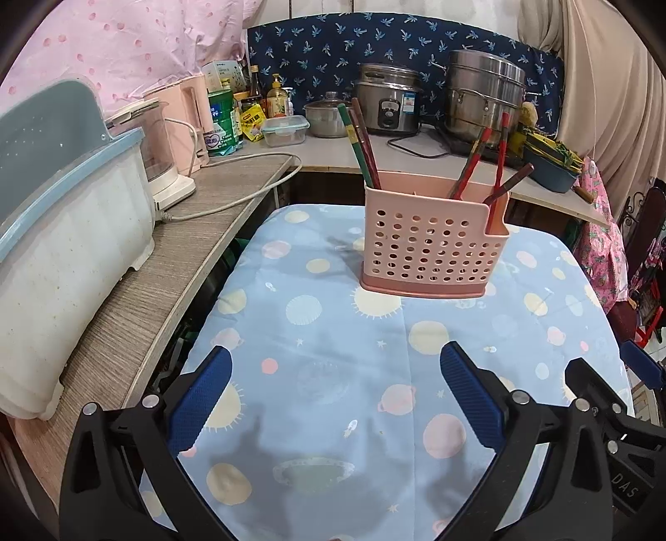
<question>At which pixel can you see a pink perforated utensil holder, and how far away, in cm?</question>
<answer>(433, 246), 28 cm</answer>
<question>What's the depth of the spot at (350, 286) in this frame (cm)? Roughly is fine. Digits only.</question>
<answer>35</answer>
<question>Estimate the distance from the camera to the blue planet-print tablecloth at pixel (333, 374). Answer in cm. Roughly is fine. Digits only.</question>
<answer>26</answer>
